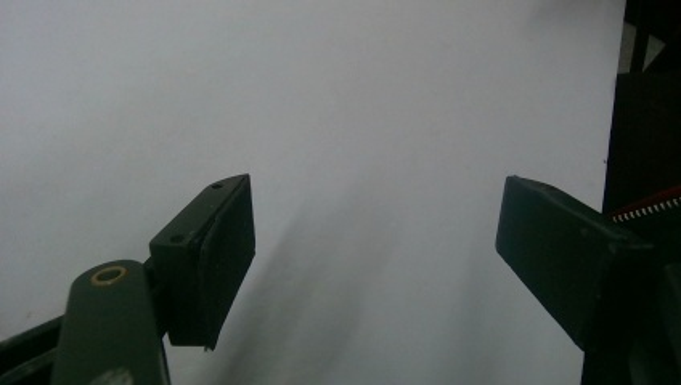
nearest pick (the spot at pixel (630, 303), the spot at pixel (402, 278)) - the spot at pixel (630, 303)
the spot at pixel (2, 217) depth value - 12.5 centimeters
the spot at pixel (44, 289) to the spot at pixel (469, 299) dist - 15.5 centimeters
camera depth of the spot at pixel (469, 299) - 14.1 centimeters
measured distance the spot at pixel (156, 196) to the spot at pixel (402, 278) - 10.3 centimeters
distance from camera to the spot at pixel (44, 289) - 11.8 centimeters
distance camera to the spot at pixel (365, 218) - 14.8 centimeters
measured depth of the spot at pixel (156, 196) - 13.7 centimeters
